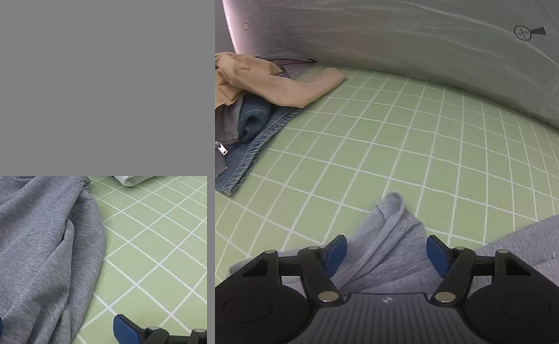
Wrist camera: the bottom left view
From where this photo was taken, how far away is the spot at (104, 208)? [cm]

28.6

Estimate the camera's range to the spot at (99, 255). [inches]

8.7

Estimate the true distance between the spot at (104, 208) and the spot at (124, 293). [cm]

13.5

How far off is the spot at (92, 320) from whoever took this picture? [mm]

180

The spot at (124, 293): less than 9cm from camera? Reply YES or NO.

NO.

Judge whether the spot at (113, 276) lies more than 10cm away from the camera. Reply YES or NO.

YES.

